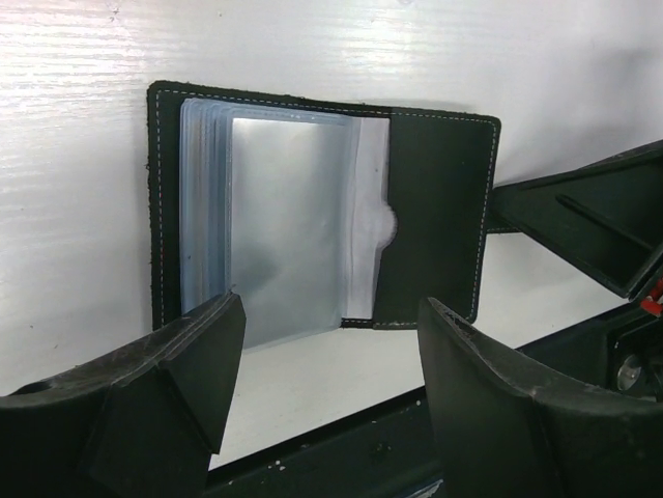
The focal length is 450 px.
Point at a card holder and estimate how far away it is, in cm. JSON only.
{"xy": [341, 187], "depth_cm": 20.0}
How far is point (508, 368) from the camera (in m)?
0.084
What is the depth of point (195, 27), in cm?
16.4
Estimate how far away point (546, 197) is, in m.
0.222
